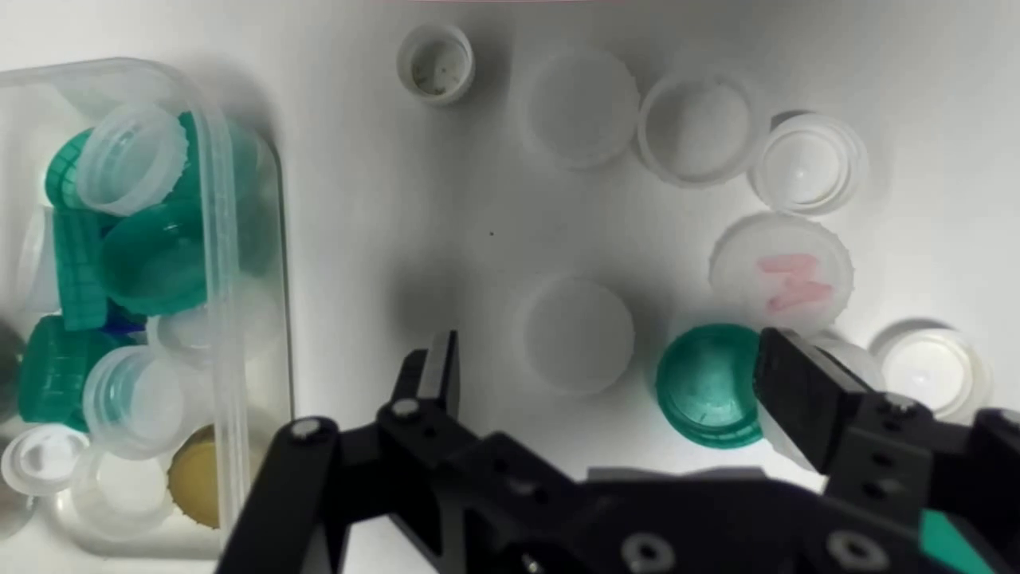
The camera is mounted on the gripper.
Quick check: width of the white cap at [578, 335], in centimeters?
Approx. 4.0 cm.
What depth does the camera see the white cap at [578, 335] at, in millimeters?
Approx. 185 mm.
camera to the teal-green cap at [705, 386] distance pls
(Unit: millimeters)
Approx. 178 mm.
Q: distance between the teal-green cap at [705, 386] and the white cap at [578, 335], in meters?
Approx. 0.044 m.
